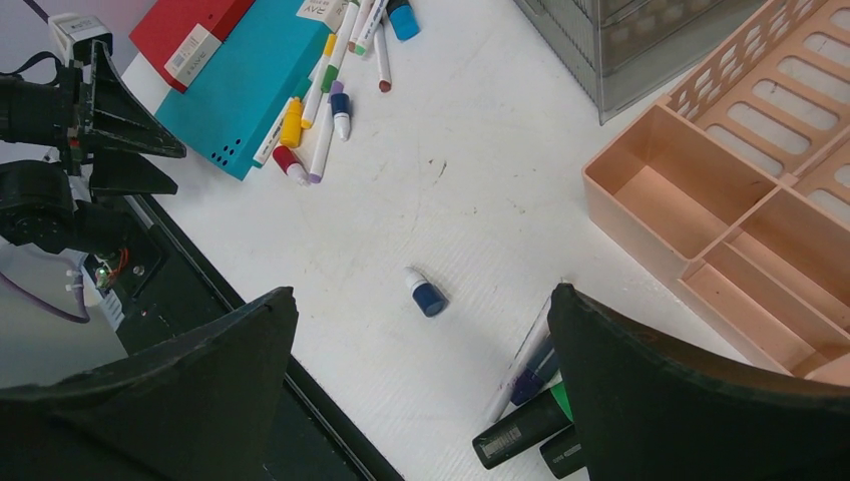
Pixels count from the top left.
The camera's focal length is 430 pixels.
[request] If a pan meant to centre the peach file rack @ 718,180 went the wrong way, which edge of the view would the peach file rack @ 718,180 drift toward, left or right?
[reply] Right.
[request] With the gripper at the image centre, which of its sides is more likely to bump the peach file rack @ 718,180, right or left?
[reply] Right.
